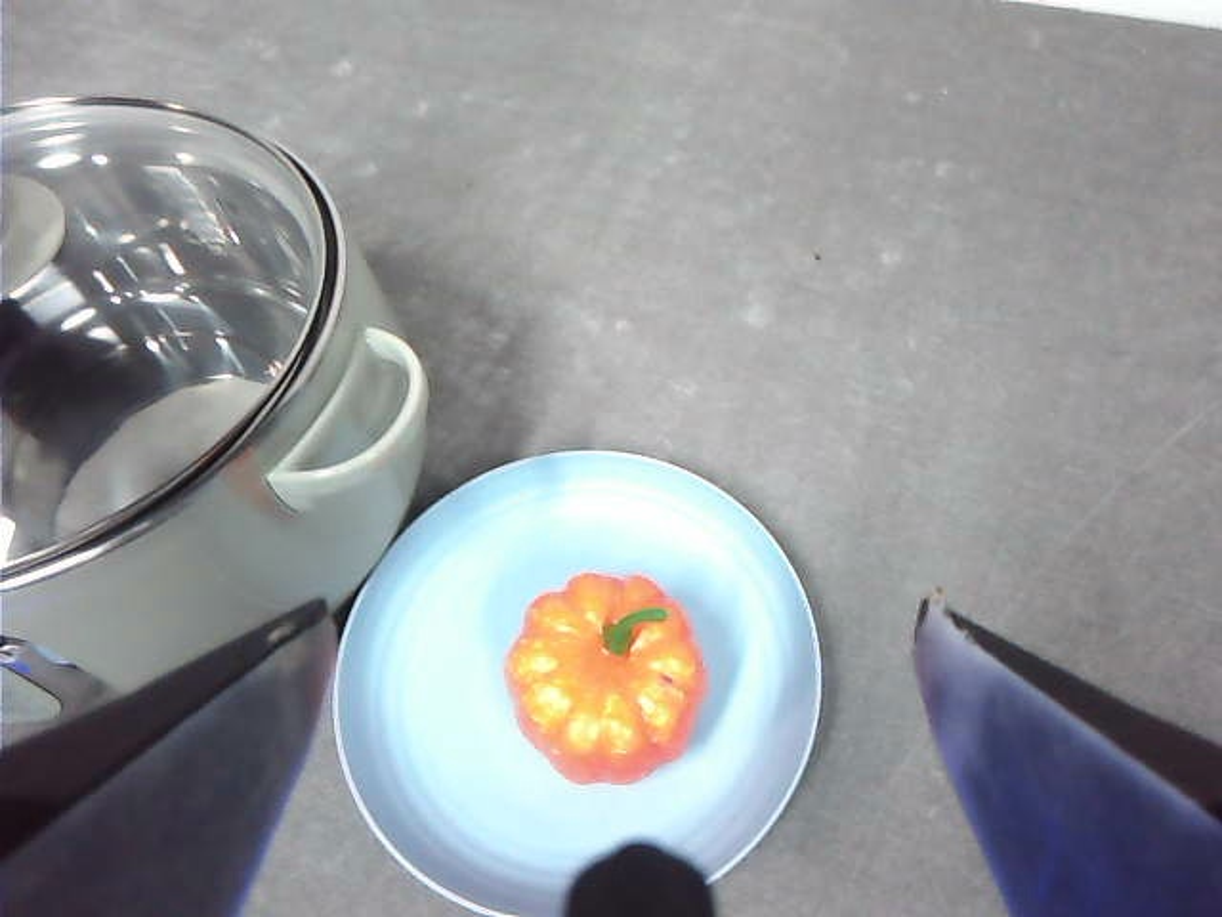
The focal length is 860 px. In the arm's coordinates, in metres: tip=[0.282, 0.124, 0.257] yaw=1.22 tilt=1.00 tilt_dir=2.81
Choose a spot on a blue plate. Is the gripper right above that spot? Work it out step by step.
Blue plate: at (461, 797)
Spot straight below the gripper: (635, 893)
Gap right in the image ≈ -0.071 m
Gap up in the image ≈ 0.036 m
Image right, in the arm's axes = (cos(yaw), sin(yaw)) = (cos(1.22), sin(1.22)) = (0.344, 0.939)
Image up, in the arm's axes = (-sin(yaw), cos(yaw)) = (-0.939, 0.344)
Move = gap right × image right + gap up × image up = -0.071 × (0.344, 0.939) + 0.036 × (-0.939, 0.344) = (-0.058, -0.054) m
New position = tip + move = (0.282, 0.124) + (-0.058, -0.054) = (0.224, 0.070) m
Length of the move = √((-0.058)² + (-0.054)²) = 0.079 m
Lined up (within 0.02 m)? 0.079 ≥ 0.02, so no
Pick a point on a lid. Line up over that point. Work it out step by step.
Lid: at (163, 268)
Spot straight below the gripper: (635, 893)
Gap right in the image ≈ -0.229 m
Gap up in the image ≈ 0.259 m
Image right, in the arm's axes = (cos(yaw), sin(yaw)) = (cos(1.22), sin(1.22)) = (0.344, 0.939)
Image up, in the arm's axes = (-sin(yaw), cos(yaw)) = (-0.939, 0.344)
Move = gap right × image right + gap up × image up = -0.229 × (0.344, 0.939) + 0.259 × (-0.939, 0.344) = (-0.322, -0.126) m
New position = tip + move = (0.282, 0.124) + (-0.322, -0.126) = (-0.040, -0.002) m
Length of the move = √((-0.322)² + (-0.126)²) = 0.346 m
Already lined up (within 0.02 m)? 0.346 ≥ 0.02, so no
